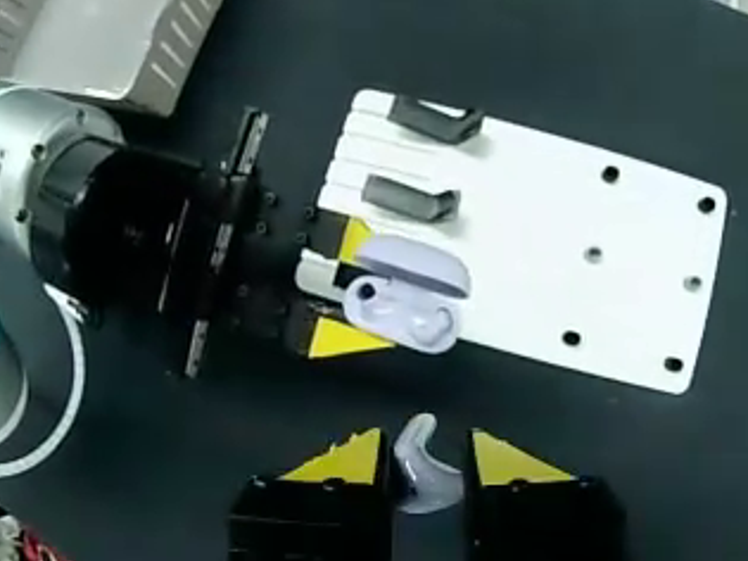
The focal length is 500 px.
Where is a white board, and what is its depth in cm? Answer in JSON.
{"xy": [585, 243], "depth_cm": 34.3}
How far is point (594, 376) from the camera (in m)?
0.34
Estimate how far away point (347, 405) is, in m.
0.35
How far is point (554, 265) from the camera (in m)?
0.34
